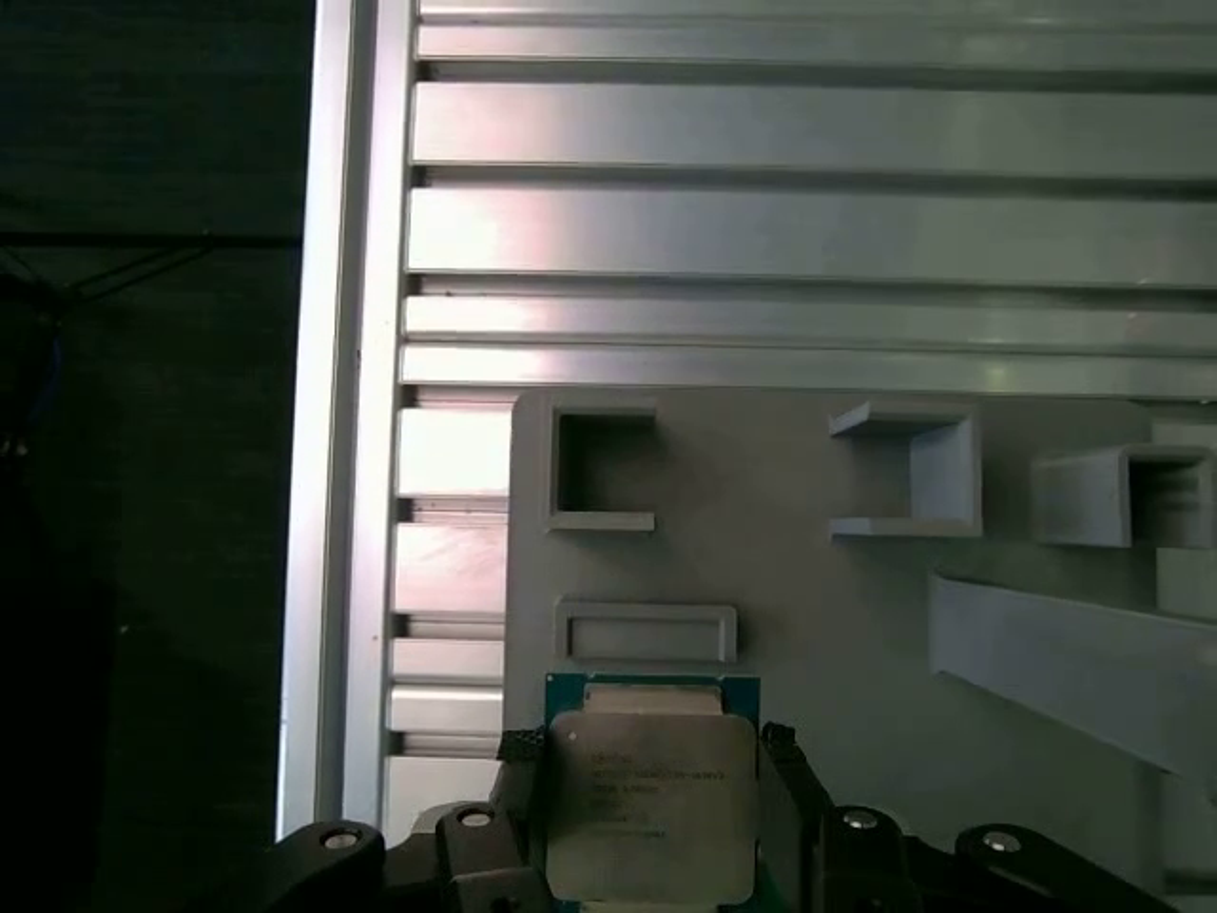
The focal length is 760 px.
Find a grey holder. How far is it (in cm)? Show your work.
Pixel: (1126, 495)
Edge pixels: (1124, 446), (1124, 546)
Apparent size = 546 − 446 = 100 px
Actual size ≈ 2.9 cm
Depth = focal length × actual size ÷ apparent size = 760 × 2.9 ÷ 100 = 22.0 cm
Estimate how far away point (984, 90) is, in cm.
27.0
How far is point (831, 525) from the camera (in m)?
0.250
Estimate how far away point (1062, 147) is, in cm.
26.7
